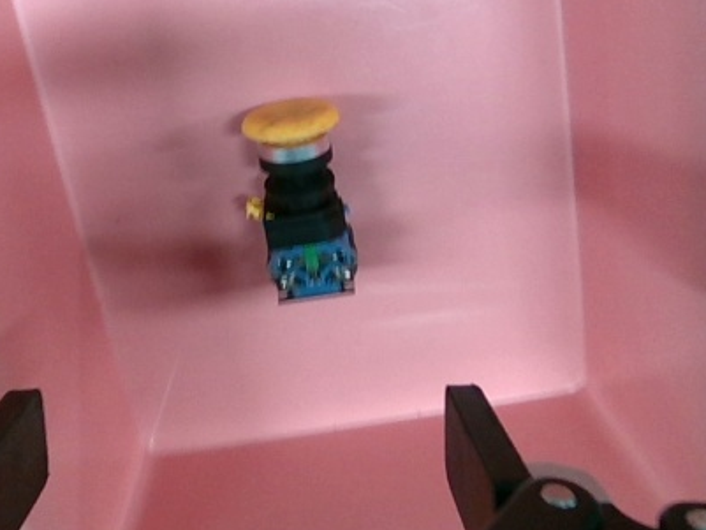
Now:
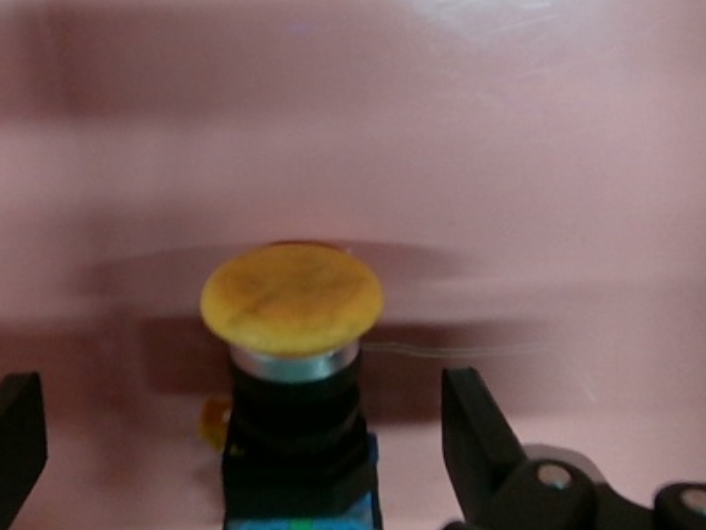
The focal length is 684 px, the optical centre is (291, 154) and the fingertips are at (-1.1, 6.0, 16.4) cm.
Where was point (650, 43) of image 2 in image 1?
out of view
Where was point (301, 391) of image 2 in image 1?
[303, 166]
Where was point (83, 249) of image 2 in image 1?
[171, 122]
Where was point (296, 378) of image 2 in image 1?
[298, 159]
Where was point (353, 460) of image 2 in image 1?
[334, 211]
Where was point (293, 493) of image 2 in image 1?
[303, 235]
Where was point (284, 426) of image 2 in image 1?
[294, 196]
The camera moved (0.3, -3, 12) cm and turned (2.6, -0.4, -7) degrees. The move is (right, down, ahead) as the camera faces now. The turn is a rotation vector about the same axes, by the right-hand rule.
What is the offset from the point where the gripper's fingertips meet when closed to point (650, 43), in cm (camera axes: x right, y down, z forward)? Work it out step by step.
Same point in image 1: out of view, so can't triangulate
Depth ≈ 14.7 cm
Right of the camera = (x − centre x) × depth ÷ focal length = (650 − 291) × 14.7 ÷ 684 = 7.7 cm
Down from the camera = (y − centre y) × depth ÷ focal length = (43 − 154) × 14.7 ÷ 684 = -2.4 cm
From the fingertips = (right, down, depth) − fingertips = (7.7, -2.4, 14.7) − (-1.1, 6.0, 16.4) = (8.8, -8.4, -1.7) cm
Would the fingertips close on that exact spot? no
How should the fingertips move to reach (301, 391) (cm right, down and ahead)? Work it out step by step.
Same point in image 1: (303, 166)
Lens distortion: small
Without the rotation = (303, 166) rotated by (-2.6, 0.4, 7) degrees = (304, 199)
Parallax in y = 199 − 391 = -192 px
Pixels from centre = 199 − 154 = 45 px
Depth = (focal length × move down − pixels from centre × move ahead) ÷ parallax = (684 × (-3) − 45 × 12) ÷ (-192) = (-2052 − 540) ÷ (-192) = -2592 ÷ (-192) = 13.5 cm
Right of the camera = (x − centre x) × depth ÷ focal length = (301 − 291) × 13.5 ÷ 684 = 0.2 cm
Down from the camera = (y − centre y) × depth ÷ focal length = (391 − 154) × 13.5 ÷ 684 = 4.7 cm
From the fingertips = (right, down, depth) − fingertips = (0.2, 4.7, 13.5) − (-1.1, 6.0, 16.4) = (1.3, -1.3, -2.9) cm
Would the fingertips close on that exact spot? maybe
